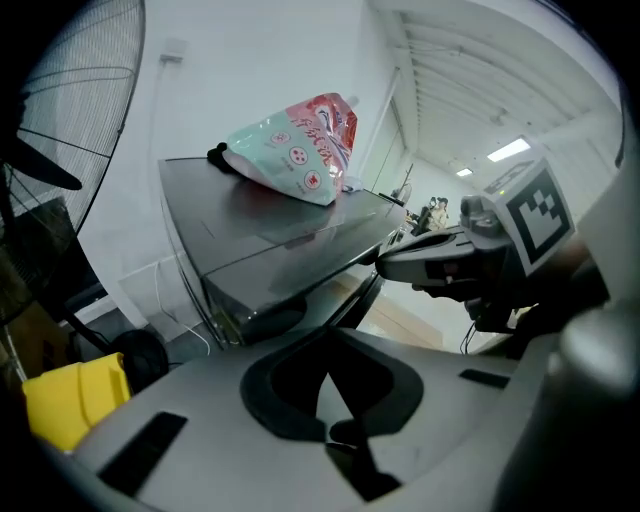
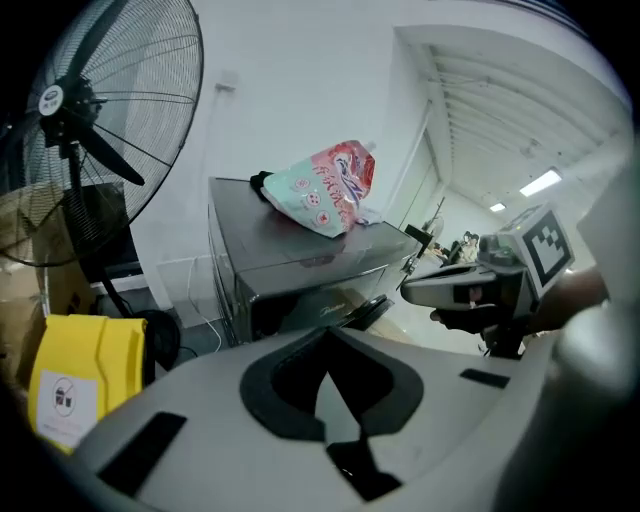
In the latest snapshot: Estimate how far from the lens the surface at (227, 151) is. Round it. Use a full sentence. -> Relative to the camera, the surface at (227, 151) sits at a depth of 21 inches.
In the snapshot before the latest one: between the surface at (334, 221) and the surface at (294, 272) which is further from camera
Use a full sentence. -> For the surface at (334, 221) versus the surface at (294, 272), the deeper object is the surface at (334, 221).
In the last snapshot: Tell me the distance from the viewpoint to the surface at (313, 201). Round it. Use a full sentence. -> Looking through the camera, the surface at (313, 201) is about 9 inches away.
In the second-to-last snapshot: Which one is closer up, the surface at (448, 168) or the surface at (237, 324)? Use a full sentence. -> Looking at the surface at (448, 168) and the surface at (237, 324), what sits nearer the lens is the surface at (237, 324).
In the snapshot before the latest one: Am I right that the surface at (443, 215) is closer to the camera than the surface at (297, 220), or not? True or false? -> False
